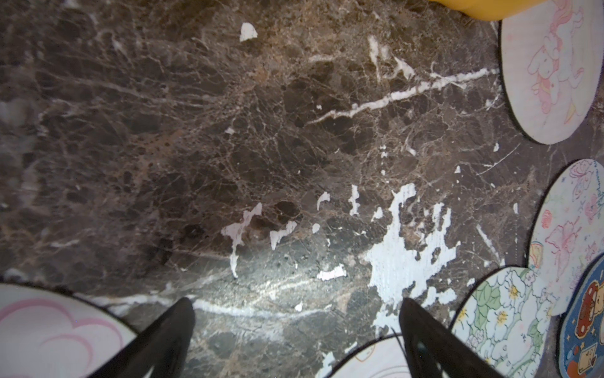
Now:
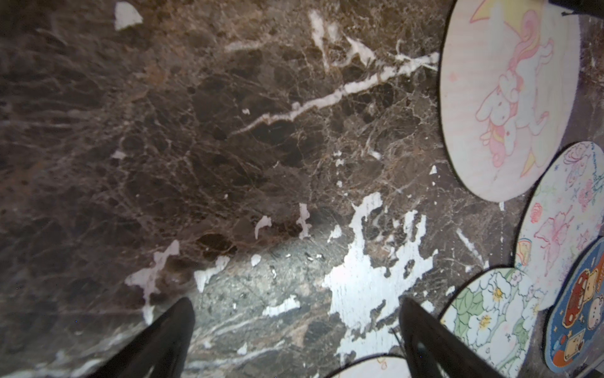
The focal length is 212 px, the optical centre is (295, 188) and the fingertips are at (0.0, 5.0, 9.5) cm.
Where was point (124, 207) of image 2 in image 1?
[228, 171]
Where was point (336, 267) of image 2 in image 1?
[377, 244]
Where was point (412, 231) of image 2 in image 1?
[439, 221]
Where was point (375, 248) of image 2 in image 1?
[408, 232]
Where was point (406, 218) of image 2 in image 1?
[434, 209]
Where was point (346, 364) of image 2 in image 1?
[380, 337]
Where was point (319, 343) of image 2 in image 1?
[359, 312]
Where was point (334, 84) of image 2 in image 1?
[383, 92]
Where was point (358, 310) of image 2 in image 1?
[393, 287]
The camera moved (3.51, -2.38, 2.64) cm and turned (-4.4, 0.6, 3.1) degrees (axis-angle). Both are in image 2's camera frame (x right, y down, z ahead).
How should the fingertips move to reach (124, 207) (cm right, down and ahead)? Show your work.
In image 1: (228, 171)
Lens distortion: small
Corrected for the turn = (228, 171) rotated by (4.4, -0.6, -3.1) degrees = (224, 158)
Parallax in x = 224 - 124 = 100 px
Pixels from centre = 224 - 295 = -71 px
Depth = (focal length · move right - pixels from centre · move ahead) / parallax = (212 · 3.51 - (-71) · 2.64) / 100 = (744.12 - (-187.44)) / 100 = 931.56 / 100 = 9.3 cm
Right of the camera = (x - centre x) · depth / focal length = (124 - 295) · 9.3 / 212 = -7.5 cm
Down from the camera = (y - centre y) · depth / focal length = (207 - 188) · 9.3 / 212 = 0.8 cm
From the fingertips = (right, down, depth) - fingertips = (-7.5, 0.8, 9.3) - (0.0, 5.0, 9.5) = (-7.5, -4.2, -0.2) cm
Between the fingers? no
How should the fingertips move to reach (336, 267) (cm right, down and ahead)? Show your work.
In image 1: (377, 244)
Lens distortion: small
Corrected for the turn = (377, 244) rotated by (4.4, -0.6, -3.1) degrees = (376, 222)
Parallax in y = 222 - 267 = -45 px
Pixels from centre = 222 - 188 = 34 px
Depth = (focal length · move down - pixels from centre · move ahead) / parallax = (212 · (-2.38) - 34 · 2.64) / (-45) = (-504.56 - 89.76) / (-45) = -594.32 / (-45) = 13.2 cm
Right of the camera ≈ 2.5 cm
Down from the camera ≈ 4.6 cm
From the fingertips = (right, down, depth) - fingertips = (2.5, 4.6, 13.2) - (0.0, 5.0, 9.5) = (2.5, -0.4, 3.7) cm
Between the fingers? no
